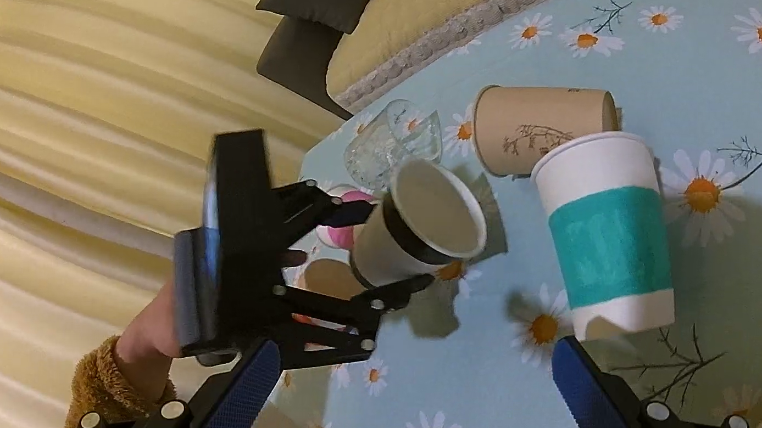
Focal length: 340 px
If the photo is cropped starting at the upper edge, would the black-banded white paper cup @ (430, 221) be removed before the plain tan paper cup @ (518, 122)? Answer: no
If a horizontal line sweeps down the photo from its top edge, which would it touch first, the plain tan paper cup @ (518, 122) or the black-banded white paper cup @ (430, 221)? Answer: the plain tan paper cup
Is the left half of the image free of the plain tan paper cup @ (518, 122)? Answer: yes
